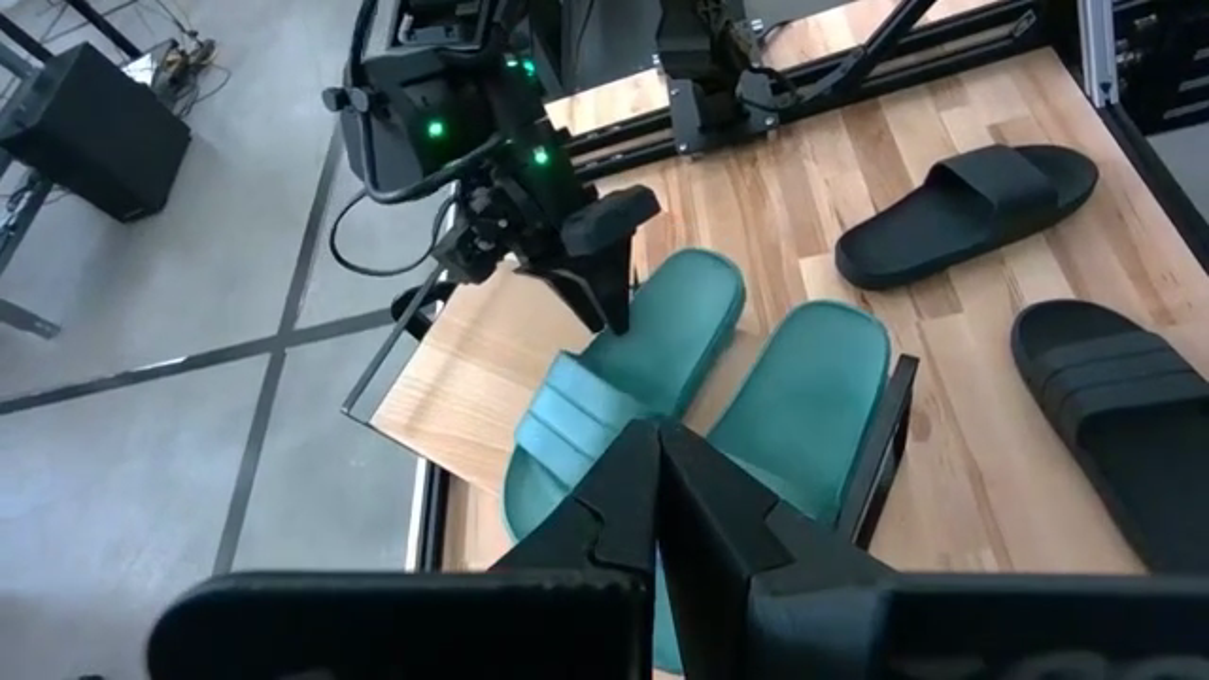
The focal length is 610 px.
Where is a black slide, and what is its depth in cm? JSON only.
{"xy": [1002, 191], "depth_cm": 54.6}
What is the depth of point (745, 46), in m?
0.701
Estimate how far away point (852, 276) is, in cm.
59.7
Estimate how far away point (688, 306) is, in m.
0.437
